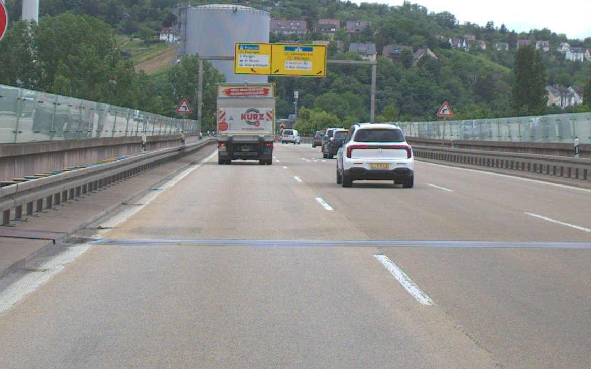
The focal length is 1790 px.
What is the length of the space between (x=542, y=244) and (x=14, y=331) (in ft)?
39.5

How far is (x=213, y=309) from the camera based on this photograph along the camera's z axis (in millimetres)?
15098

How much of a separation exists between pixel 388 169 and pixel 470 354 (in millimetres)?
33128

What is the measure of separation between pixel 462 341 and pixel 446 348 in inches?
17.5

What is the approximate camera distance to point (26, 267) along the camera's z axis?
18531mm

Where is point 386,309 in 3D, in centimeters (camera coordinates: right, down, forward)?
(78, 106, 1529)

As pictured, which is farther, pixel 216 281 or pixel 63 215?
pixel 63 215

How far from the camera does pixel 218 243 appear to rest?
23.4 meters

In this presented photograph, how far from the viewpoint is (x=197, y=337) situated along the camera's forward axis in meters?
13.2

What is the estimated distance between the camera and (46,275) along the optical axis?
18.4m

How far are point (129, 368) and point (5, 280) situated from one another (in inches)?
237

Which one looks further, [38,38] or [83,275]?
[38,38]

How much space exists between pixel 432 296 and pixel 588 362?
4.61 metres

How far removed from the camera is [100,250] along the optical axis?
71.9 ft

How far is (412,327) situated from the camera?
13991 millimetres

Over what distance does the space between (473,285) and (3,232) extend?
299 inches

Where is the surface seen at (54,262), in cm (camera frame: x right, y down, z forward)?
(-269, 87, 1995)

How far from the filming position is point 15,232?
23.2 m

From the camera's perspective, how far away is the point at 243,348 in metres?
12.6

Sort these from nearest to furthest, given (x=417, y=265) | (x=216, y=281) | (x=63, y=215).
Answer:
(x=216, y=281)
(x=417, y=265)
(x=63, y=215)

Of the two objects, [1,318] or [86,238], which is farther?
[86,238]

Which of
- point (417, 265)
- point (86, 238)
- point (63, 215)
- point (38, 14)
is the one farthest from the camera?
point (63, 215)

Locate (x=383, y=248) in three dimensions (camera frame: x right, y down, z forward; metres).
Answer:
(1.11, 0.80, 22.86)
